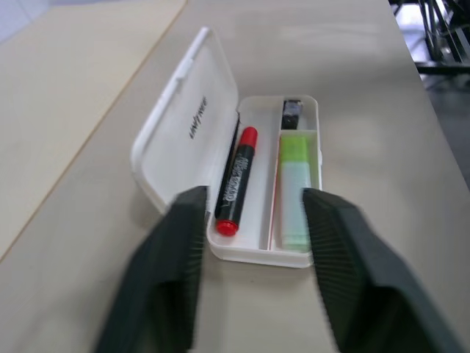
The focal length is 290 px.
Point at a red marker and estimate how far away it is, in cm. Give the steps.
Pixel: (236, 189)
Edge pixels: (229, 179), (247, 183)
Span in the image = √((247 − 229)² + (183 − 179)²) = 18 px
True span ≈ 1.5 cm
Depth = focal length × true span ÷ span in the image = 290 × 1.5 ÷ 18 = 24.2 cm
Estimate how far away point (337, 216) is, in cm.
7.6
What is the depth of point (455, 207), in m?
0.219
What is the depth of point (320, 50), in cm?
38.9
